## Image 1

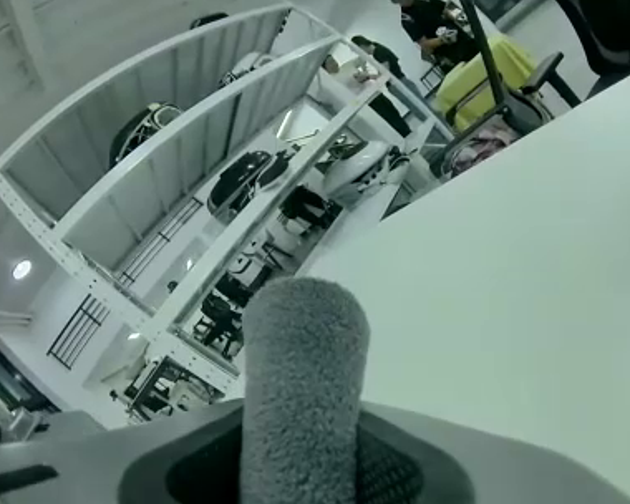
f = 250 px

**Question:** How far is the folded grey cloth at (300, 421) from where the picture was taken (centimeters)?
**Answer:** 5.9

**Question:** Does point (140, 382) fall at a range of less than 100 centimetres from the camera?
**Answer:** No

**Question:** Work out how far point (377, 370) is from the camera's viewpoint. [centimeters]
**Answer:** 21.5

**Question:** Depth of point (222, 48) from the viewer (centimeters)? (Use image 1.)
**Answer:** 124.7

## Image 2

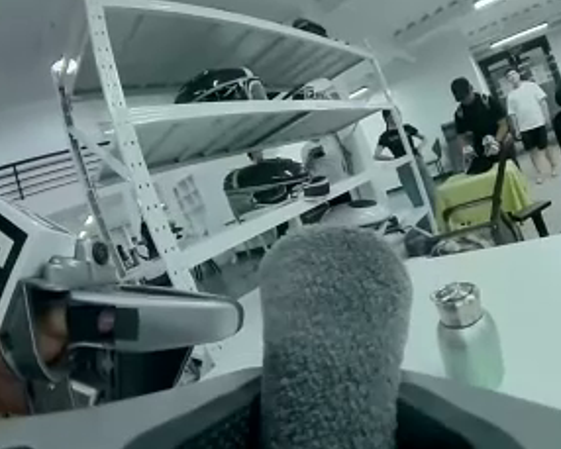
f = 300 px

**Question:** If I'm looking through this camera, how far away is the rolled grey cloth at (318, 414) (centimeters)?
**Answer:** 6.4

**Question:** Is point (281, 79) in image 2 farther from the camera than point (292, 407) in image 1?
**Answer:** Yes

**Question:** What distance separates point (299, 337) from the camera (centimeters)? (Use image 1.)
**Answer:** 7.0

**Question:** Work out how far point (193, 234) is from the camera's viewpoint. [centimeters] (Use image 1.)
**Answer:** 660.2

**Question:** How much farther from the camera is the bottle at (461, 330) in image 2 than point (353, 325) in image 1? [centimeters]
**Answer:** 20.3

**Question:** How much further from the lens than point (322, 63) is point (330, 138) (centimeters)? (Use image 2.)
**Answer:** 56.0

